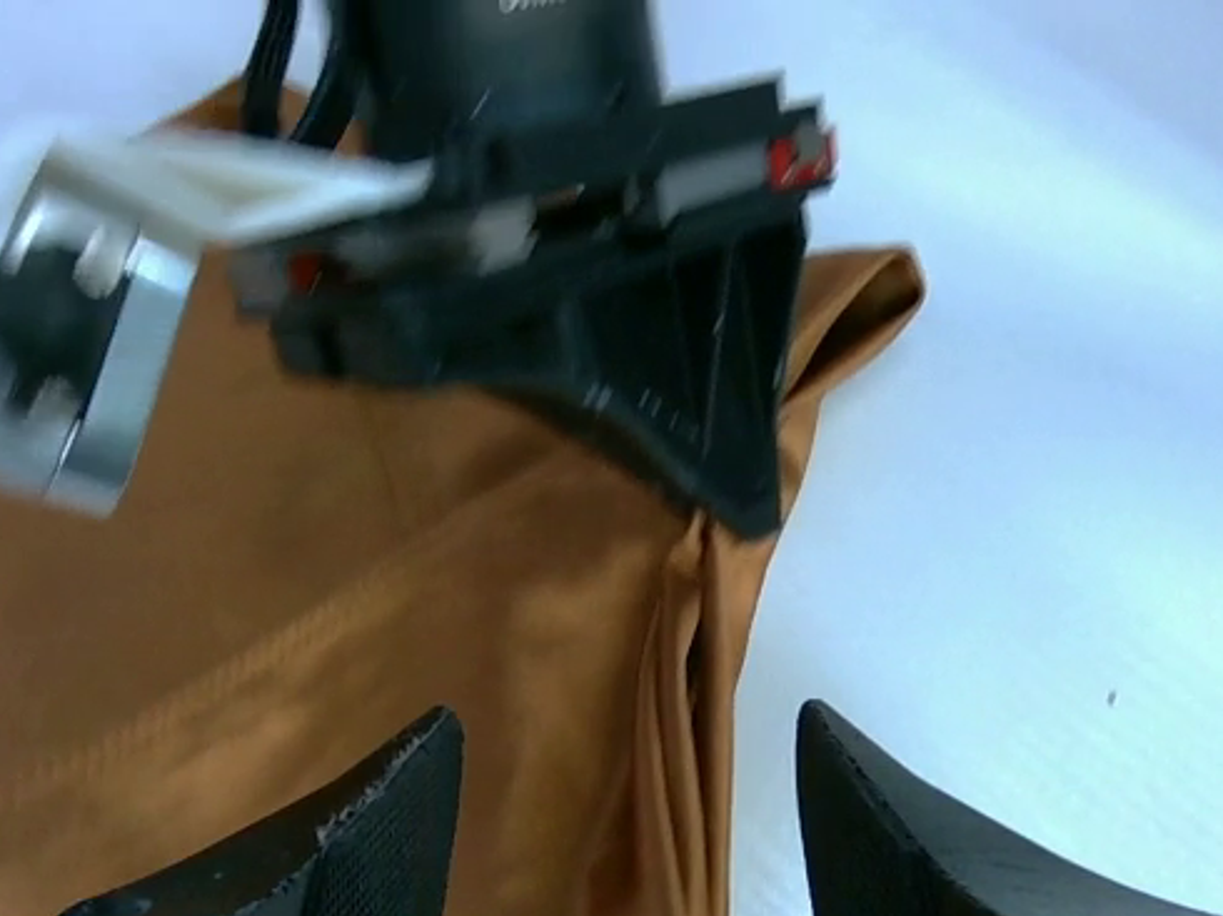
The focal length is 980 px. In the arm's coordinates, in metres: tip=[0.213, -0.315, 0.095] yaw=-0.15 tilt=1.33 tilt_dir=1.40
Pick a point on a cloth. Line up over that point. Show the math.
Cloth: at (63, 700)
Going straight down, the gripper lands at: (606, 840)
Offset right in the image ~ -0.128 m
Offset up in the image ~ 0.031 m
Image right, in the arm's axes = (cos(yaw), sin(yaw)) = (cos(-0.15), sin(-0.15)) = (0.989, -0.149)
Image up, in the arm's axes = (-sin(yaw), cos(yaw)) = (0.149, 0.989)
Move = offset right * image right + offset up * image up = -0.128 * (0.989, -0.149) + 0.031 * (0.149, 0.989) = (-0.122, 0.050) m
New position = tip + move = (0.213, -0.315) + (-0.122, 0.050) = (0.091, -0.265) m
Distance to move = sqrt((-0.122)**2 + 0.050**2) = 0.132 m
Lined up already (within 0.02 m)? 0.132 >= 0.02, so no
